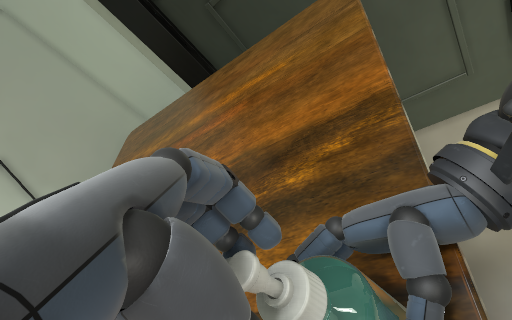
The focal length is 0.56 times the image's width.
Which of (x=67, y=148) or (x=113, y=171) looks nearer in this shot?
(x=113, y=171)

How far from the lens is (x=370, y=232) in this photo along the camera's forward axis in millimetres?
203

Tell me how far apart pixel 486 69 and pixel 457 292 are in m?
1.060

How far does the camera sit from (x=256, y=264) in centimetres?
12.2

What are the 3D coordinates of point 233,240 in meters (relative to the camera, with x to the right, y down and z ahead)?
(-0.012, 0.043, 0.159)

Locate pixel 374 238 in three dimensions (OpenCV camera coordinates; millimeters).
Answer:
(83, 55, 206)

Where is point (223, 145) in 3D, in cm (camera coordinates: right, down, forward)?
(-6.4, -2.8, 57.8)

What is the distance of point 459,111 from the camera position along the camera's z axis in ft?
3.676

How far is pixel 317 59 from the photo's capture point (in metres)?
0.539

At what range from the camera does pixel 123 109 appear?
114.8 cm

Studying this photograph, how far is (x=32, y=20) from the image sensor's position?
933mm

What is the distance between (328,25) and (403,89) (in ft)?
2.026

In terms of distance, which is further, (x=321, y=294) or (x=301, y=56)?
(x=301, y=56)

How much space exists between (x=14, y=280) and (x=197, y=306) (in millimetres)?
37

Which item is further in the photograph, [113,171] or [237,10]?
[237,10]

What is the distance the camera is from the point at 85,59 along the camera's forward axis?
1027 mm

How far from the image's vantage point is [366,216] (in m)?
0.205

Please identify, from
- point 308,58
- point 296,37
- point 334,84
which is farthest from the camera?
point 296,37

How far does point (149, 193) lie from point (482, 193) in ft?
0.618

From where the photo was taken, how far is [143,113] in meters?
1.199

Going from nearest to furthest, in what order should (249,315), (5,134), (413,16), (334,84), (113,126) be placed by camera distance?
(249,315), (334,84), (5,134), (413,16), (113,126)

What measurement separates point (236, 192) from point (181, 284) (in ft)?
0.276

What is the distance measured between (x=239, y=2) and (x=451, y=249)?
2.829 ft
